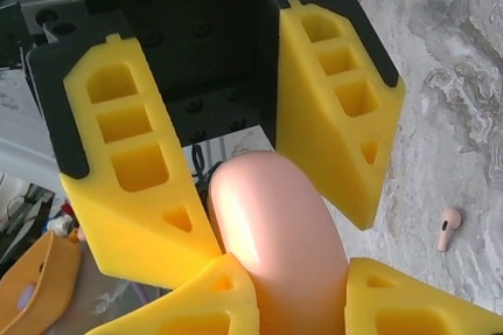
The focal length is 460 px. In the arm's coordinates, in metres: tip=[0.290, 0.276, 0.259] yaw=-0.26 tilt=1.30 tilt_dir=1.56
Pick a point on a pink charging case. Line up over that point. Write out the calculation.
Pink charging case: pixel (278, 281)
Where the gripper would land: (301, 285)
Error right in the image ~ 0.005 m, ignoring height (the point only appears left of the landing spot because of the viewpoint)
Error up in the image ~ -0.005 m
Image right, in the arm's axes = (cos(yaw), sin(yaw)) = (cos(-0.26), sin(-0.26)) = (0.966, -0.257)
Image up, in the arm's axes = (-sin(yaw), cos(yaw)) = (0.257, 0.966)
Move = error right * image right + error up * image up = 0.005 * (0.966, -0.257) + (-0.005) * (0.257, 0.966) = (0.004, -0.006) m
Target = tip + move = (0.290, 0.276) + (0.004, -0.006) = (0.294, 0.270) m
Length of the move = sqrt(0.004**2 + (-0.006)**2) = 0.007 m
Lined up before moving (within 0.02 m)? 0.007 < 0.02, so yes
